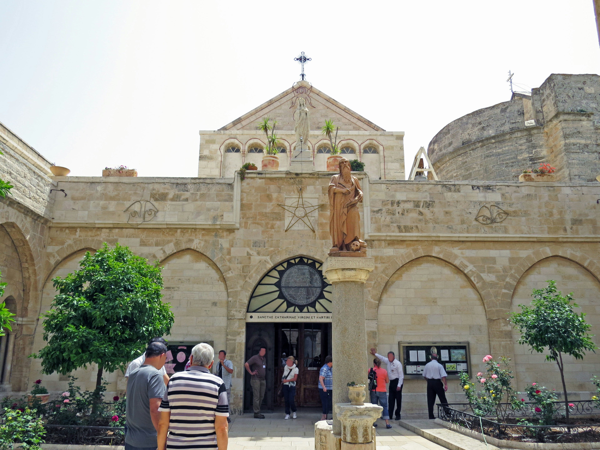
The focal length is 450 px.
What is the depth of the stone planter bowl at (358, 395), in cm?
650.0
